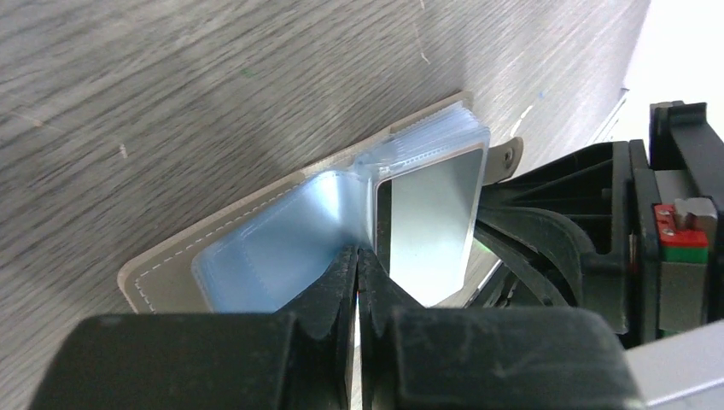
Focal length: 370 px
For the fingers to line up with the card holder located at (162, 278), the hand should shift 5cm left.
